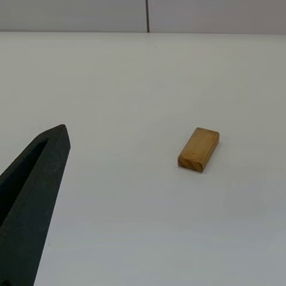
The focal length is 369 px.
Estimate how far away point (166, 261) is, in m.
0.295
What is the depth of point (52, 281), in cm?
28.1
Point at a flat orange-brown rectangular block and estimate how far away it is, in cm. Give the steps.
Position in the image: (198, 149)
Endpoints: (186, 143), (211, 156)
Size in pixels = √((211 − 186)² + (156 − 143)²) = 28 px
Real size ≈ 3.0 cm
Depth = focal length × real size ÷ size in pixels = 369 × 3.0 ÷ 28 = 39.5 cm
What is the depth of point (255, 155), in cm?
39.8
